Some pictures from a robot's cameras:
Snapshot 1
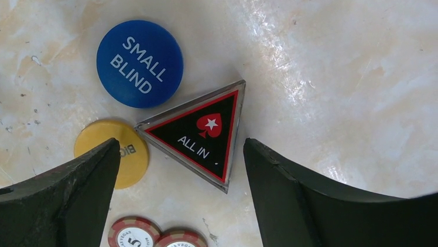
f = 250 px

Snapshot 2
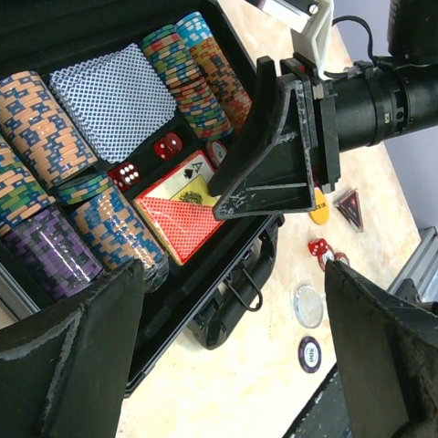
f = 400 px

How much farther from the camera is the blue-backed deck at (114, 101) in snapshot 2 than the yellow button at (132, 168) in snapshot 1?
0.15 m

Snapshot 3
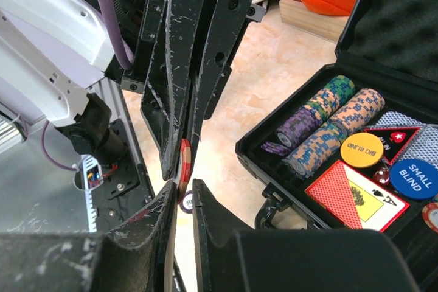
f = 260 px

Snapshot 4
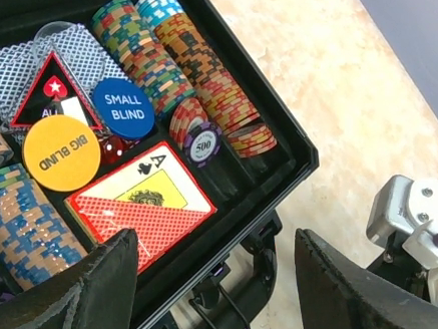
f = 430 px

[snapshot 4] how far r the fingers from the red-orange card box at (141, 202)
roughly 0.15 m

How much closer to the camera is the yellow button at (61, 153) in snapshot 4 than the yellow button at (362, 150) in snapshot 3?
0.07 m

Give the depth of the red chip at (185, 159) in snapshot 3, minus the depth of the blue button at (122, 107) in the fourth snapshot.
-0.17 m

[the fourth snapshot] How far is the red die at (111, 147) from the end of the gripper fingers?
roughly 0.17 m

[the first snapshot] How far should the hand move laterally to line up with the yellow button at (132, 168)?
left by 0.03 m

